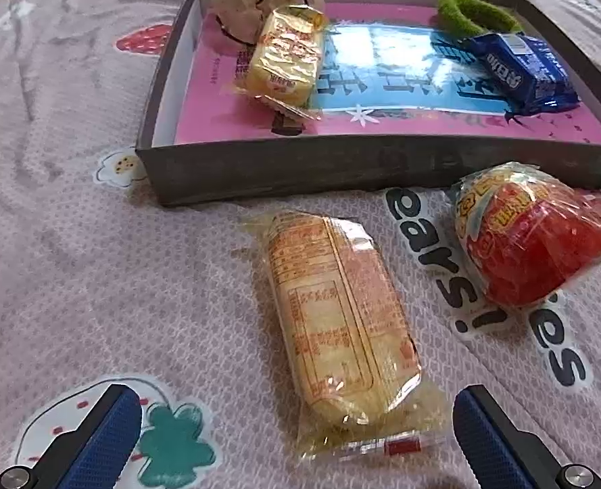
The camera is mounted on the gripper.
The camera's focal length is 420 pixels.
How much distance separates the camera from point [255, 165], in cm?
19 cm.

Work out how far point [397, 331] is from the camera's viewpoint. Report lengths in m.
0.12 m.

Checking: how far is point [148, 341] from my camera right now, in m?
0.15 m.

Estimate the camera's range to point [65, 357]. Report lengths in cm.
14 cm.

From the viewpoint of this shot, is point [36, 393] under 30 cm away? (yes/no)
Yes.

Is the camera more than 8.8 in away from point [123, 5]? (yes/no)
Yes.

